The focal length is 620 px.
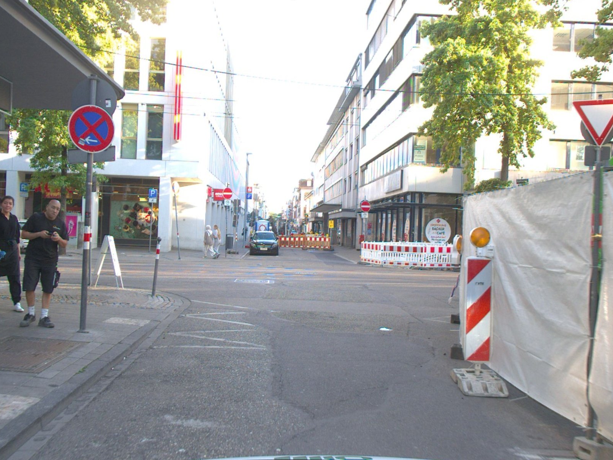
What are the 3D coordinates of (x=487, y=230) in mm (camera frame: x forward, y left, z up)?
(6794, -1965, -8)

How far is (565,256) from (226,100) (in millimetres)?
47687

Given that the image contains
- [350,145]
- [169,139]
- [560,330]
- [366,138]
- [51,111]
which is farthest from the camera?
[350,145]

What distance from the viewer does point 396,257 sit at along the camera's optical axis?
32.0 meters

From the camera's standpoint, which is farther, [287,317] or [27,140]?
[27,140]

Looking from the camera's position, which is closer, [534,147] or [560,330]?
[560,330]

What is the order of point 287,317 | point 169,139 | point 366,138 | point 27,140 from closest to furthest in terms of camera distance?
point 287,317
point 27,140
point 169,139
point 366,138

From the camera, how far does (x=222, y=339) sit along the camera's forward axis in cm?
873

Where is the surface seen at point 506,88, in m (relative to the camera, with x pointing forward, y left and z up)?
(29.96, -9.60, 6.47)

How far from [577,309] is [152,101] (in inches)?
1200

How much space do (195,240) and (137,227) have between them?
348 cm

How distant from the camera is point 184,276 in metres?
19.5

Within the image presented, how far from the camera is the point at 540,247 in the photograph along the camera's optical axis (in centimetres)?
547

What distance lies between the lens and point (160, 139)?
3318 cm

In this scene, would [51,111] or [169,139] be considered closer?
[51,111]

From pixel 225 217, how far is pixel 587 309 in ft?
169

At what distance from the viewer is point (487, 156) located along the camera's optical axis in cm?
3389

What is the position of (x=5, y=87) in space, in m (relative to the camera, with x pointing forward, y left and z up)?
(9.83, 4.84, 2.19)

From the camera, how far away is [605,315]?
4346 millimetres

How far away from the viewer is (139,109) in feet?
107

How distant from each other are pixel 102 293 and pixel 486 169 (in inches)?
999

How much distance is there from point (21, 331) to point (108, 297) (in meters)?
4.54

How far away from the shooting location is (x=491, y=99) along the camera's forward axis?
89.4 feet
